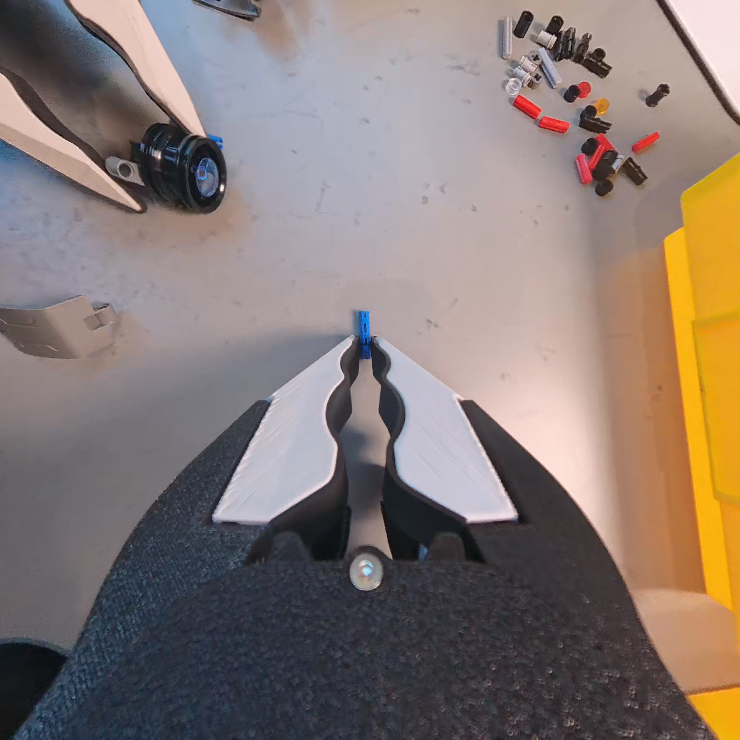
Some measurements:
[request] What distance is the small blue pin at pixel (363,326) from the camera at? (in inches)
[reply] 6.0
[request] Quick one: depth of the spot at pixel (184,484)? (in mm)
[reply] 70
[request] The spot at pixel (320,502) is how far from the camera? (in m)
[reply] 0.068
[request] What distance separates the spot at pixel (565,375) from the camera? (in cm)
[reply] 16.2
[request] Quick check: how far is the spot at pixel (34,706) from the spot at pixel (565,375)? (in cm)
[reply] 26.3
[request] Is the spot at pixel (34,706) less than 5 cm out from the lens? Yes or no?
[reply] no
